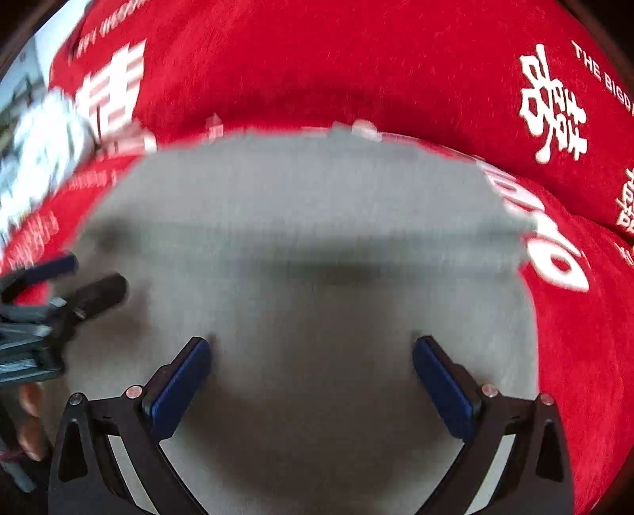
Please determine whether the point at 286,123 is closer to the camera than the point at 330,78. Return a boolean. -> false
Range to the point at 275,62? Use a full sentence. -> The distance between the lens and the point at 275,62 is 23.5 centimeters.
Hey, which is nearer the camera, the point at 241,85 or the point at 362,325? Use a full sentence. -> Of the point at 362,325 and the point at 241,85, the one nearer the lens is the point at 362,325.
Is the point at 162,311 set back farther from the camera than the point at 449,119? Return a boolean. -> false
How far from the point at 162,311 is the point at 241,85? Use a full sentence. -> Between the point at 241,85 and the point at 162,311, the distance is 32.2 centimeters.
